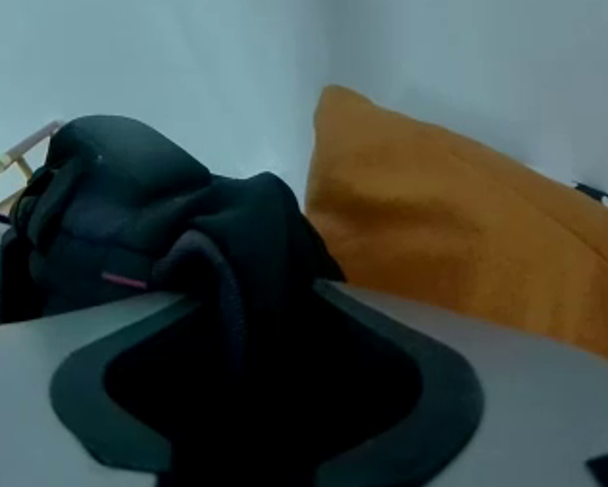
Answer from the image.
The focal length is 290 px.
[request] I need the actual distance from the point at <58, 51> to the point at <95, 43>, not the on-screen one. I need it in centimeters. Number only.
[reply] 11
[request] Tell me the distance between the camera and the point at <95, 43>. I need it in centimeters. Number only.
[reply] 53
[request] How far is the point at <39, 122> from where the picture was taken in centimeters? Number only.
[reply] 58
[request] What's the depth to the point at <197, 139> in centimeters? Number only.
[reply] 83
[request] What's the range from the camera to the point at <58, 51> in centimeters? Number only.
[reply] 50
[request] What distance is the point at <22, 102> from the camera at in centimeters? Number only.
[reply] 52
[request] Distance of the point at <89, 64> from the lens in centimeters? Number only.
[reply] 56
